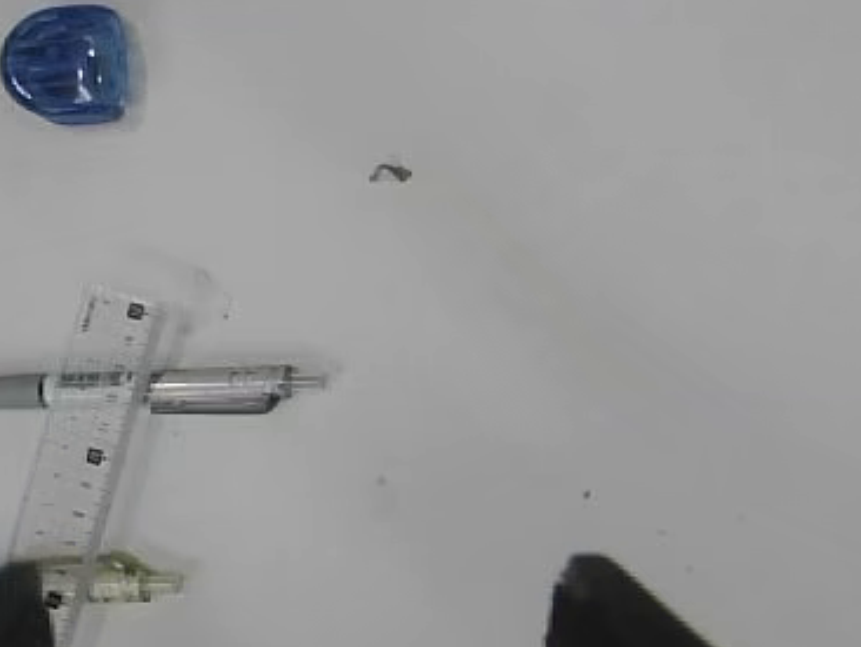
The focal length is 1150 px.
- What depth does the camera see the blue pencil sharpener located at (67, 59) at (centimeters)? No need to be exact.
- Its depth is about 38 cm.
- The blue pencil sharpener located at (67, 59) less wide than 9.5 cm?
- yes
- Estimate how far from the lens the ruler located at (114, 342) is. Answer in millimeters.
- I'd estimate 384 mm.
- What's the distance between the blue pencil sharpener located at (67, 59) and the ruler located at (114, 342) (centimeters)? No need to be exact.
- About 9 cm.
